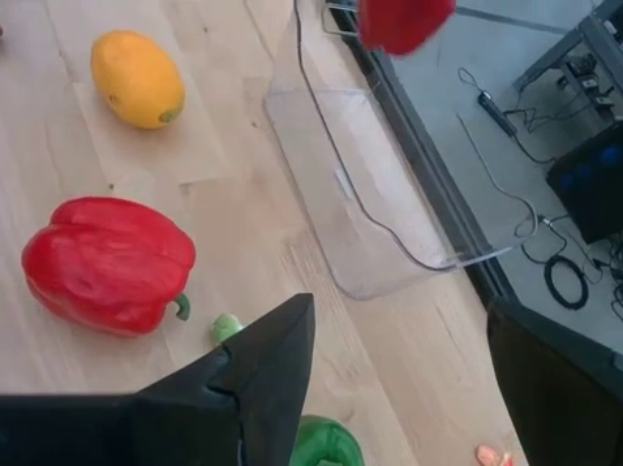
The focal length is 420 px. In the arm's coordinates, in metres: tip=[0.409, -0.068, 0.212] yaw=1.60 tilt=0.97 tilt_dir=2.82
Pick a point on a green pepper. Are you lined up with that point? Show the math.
Green pepper: pixel (326, 448)
Spot straight below the gripper: (227, 413)
Gap right in the image ≈ 0.045 m
Gap up in the image ≈ -0.023 m
Image right, in the arm's axes = (cos(yaw), sin(yaw)) = (cos(1.60), sin(1.60)) = (-0.029, 1.000)
Image up, in the arm's axes = (-sin(yaw), cos(yaw)) = (-1.000, -0.029)
Move = gap right × image right + gap up × image up = 0.045 × (-0.029, 1.000) + (-0.023) × (-1.000, -0.029) = (0.022, 0.046) m
Target = tip + move = (0.409, -0.068) + (0.022, 0.046) = (0.431, -0.022) m
Length of the move = √(0.022² + 0.046²) = 0.051 m
Lined up (within 0.02 m)? 0.051 ≥ 0.02, so no
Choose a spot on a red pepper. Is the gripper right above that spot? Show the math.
Red pepper: pixel (108, 259)
Spot straight below the gripper: (227, 413)
Gap right in the image ≈ -0.088 m
Gap up in the image ≈ 0.062 m
Image right, in the arm's axes = (cos(yaw), sin(yaw)) = (cos(1.60), sin(1.60)) = (-0.029, 1.000)
Image up, in the arm's axes = (-sin(yaw), cos(yaw)) = (-1.000, -0.029)
Move = gap right × image right + gap up × image up = -0.088 × (-0.029, 1.000) + 0.062 × (-1.000, -0.029) = (-0.059, -0.090) m
Target = tip + move = (0.409, -0.068) + (-0.059, -0.090) = (0.350, -0.158) m
Length of the move = √((-0.059)² + (-0.090)²) = 0.108 m
Lined up (within 0.02 m)? 0.108 ≥ 0.02, so no
